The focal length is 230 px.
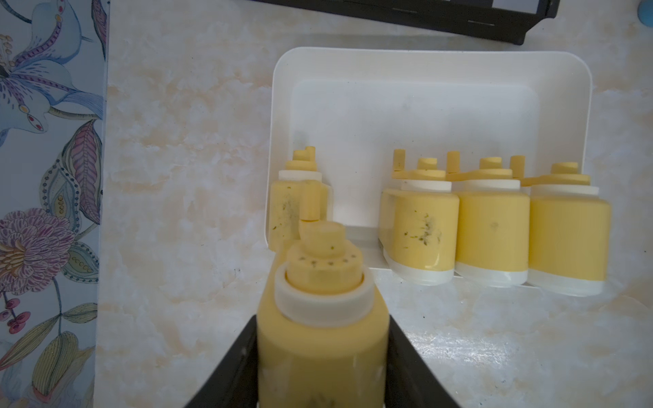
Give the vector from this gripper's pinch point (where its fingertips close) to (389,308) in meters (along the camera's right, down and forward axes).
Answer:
(0.071, 0.059, 0.150)

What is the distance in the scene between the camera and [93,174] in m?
0.32

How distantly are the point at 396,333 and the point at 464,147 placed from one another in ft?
0.70

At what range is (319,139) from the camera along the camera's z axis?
0.805 feet

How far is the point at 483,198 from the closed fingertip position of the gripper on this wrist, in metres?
0.13

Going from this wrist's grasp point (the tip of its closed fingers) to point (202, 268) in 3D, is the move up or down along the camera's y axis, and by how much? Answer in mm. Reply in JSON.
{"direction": "down", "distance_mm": 24}

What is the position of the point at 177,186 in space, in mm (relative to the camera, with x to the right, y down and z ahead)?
(-170, -13, 266)

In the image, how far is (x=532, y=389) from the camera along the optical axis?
0.765 ft

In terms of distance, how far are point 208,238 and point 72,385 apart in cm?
28.5

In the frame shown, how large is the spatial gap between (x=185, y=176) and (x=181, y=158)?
0.81 inches

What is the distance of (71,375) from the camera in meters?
0.30

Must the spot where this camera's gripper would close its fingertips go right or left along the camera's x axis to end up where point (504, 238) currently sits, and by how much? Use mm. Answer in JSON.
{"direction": "right", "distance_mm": 120}

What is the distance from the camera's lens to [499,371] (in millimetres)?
236

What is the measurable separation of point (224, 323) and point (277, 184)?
0.623ft

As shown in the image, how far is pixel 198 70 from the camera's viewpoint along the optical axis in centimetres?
26.0

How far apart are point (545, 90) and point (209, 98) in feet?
1.12

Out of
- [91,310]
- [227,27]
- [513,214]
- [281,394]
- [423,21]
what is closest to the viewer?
[281,394]

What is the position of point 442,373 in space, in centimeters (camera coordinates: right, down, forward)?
(12.5, 17.2, 24.1)

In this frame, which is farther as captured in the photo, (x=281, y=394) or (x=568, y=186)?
(x=568, y=186)

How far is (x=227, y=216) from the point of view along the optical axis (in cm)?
26.1

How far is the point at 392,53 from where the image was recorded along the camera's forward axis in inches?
7.90

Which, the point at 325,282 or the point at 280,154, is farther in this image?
the point at 280,154

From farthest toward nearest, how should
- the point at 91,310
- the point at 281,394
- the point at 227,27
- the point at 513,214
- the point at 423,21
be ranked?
1. the point at 91,310
2. the point at 227,27
3. the point at 423,21
4. the point at 513,214
5. the point at 281,394

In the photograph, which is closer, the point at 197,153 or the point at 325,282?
the point at 325,282

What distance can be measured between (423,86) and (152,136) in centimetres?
30.6

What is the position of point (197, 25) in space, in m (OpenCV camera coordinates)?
(-0.143, -0.185, 0.259)

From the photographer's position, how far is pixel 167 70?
0.865 ft
